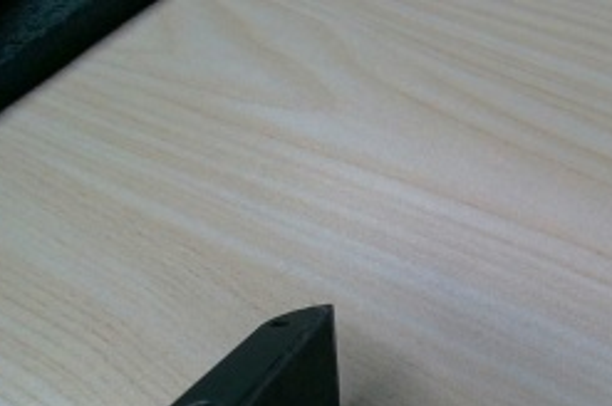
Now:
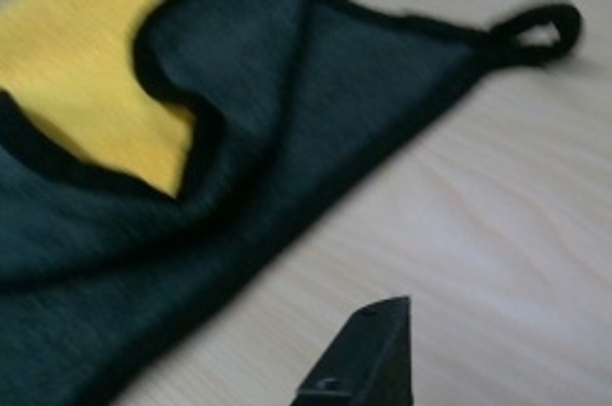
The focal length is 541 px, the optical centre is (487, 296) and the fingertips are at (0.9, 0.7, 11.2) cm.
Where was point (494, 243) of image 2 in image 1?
[277, 62]
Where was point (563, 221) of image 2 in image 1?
[353, 37]
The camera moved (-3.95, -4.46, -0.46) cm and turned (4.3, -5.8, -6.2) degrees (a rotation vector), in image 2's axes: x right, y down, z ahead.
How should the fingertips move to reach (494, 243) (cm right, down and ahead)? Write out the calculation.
Same point in image 1: (277, 62)
Lens distortion: small
With the camera's turn undone = (277, 62) rotated by (-4.3, 5.8, 6.2) degrees = (365, 98)
Shift in y = 98 − 243 = -145 px
Pixels from centre = 98 − 296 = -198 px
Depth = (focal length × move down − pixels from centre × move ahead) ÷ shift = (541 × (-4.46) − (-198) × (-0.46)) ÷ (-145) = (-2412.86 − 91.08) ÷ (-145) = -2503.94 ÷ (-145) = 17.3 cm
Right of the camera = (x − centre x) × depth ÷ focal length = (494 − 487) × 17.3 ÷ 541 = 0.2 cm
Down from the camera = (y − centre y) × depth ÷ focal length = (243 − 296) × 17.3 ÷ 541 = -1.7 cm
From the fingertips = (right, down, depth) − fingertips = (0.2, -1.7, 17.3) − (0.9, 0.7, 11.2) = (-0.7, -2.4, 6.1) cm
Between the fingers? no
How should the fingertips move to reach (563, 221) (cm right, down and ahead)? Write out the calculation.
Same point in image 1: (353, 37)
Lens distortion: small
With the camera's turn undone = (353, 37) rotated by (-4.3, 5.8, 6.2) degrees = (438, 80)
Shift in y = 80 − 221 = -141 px
Pixels from centre = 80 − 296 = -216 px
Depth = (focal length × move down − pixels from centre × move ahead) ÷ shift = (541 × (-4.46) − (-216) × (-0.46)) ÷ (-141) = (-2412.86 − 99.36) ÷ (-141) = -2512.22 ÷ (-141) = 17.8 cm
Right of the camera = (x − centre x) × depth ÷ focal length = (563 − 487) × 17.8 ÷ 541 = 2.5 cm
Down from the camera = (y − centre y) × depth ÷ focal length = (221 − 296) × 17.8 ÷ 541 = -2.5 cm
From the fingertips = (right, down, depth) − fingertips = (2.5, -2.5, 17.8) − (0.9, 0.7, 11.2) = (1.6, -3.2, 6.6) cm
Between the fingers? no
